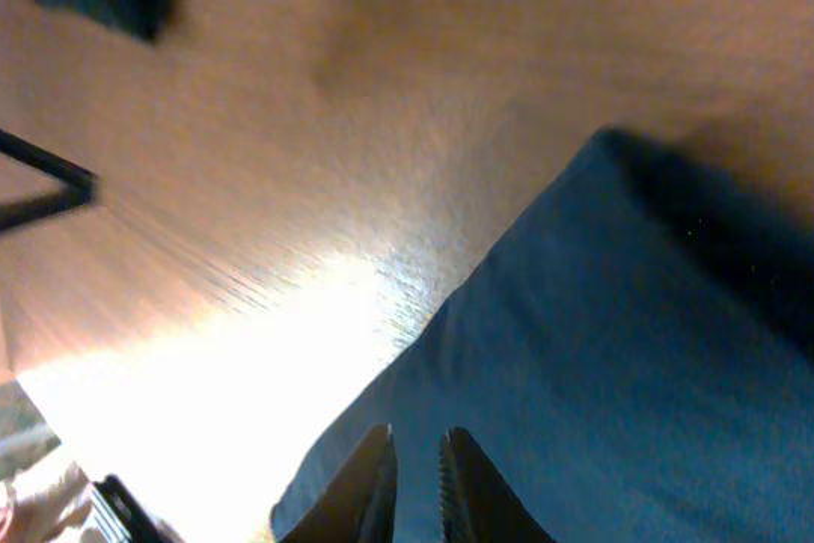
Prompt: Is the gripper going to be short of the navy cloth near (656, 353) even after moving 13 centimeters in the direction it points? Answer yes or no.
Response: no

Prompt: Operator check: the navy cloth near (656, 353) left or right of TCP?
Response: My answer: right.

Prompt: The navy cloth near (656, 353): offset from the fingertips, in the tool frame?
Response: You'd move 8.2 centimeters to the right, 2.4 centimeters down and 6.8 centimeters forward.

